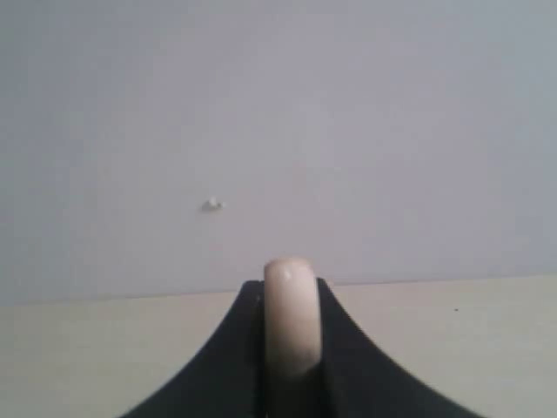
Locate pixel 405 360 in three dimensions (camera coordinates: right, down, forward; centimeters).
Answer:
(12.6, 16.4, 42.6)

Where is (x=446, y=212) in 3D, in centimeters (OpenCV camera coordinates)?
(20.3, 2.4, 51.6)

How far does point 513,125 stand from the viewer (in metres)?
0.471

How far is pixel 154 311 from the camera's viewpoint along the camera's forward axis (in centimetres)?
55.7

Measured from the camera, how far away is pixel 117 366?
0.469 m

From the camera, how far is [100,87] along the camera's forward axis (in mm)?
498

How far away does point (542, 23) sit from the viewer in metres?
0.425

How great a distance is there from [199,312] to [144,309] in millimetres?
79

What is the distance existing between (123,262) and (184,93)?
0.819ft

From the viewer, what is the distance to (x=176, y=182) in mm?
535

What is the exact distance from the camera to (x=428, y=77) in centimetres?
46.0

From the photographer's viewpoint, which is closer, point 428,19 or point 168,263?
point 428,19

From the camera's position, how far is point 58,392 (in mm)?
443

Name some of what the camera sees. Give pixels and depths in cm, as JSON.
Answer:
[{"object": "paint brush", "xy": [291, 326], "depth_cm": 8.7}]

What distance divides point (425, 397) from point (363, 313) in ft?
1.501

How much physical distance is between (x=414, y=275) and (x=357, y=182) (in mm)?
148

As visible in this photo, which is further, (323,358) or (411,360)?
(411,360)

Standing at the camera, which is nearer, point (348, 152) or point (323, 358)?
point (323, 358)
